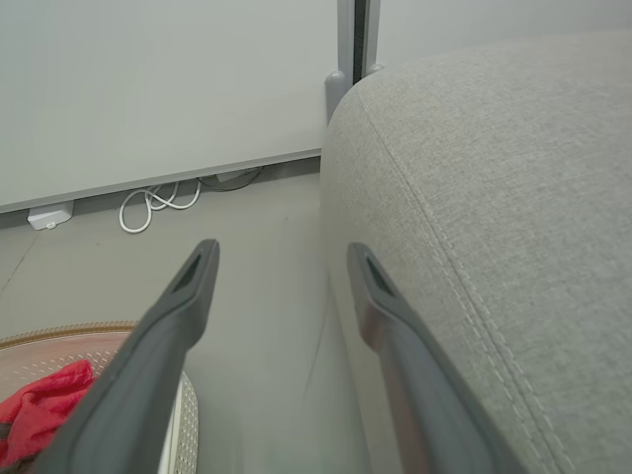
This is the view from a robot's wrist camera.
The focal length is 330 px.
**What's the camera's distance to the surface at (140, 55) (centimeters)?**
Somewhere near 52.2 centimeters.

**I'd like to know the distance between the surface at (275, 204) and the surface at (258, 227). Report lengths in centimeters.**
My estimate is 7.7 centimeters.

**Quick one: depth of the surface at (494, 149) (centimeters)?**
Somewhere near 20.4 centimeters.

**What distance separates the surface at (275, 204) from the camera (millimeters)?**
Approximately 726 millimeters.

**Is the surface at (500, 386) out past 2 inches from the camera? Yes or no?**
yes

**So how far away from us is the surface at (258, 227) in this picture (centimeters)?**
68.1 centimeters.

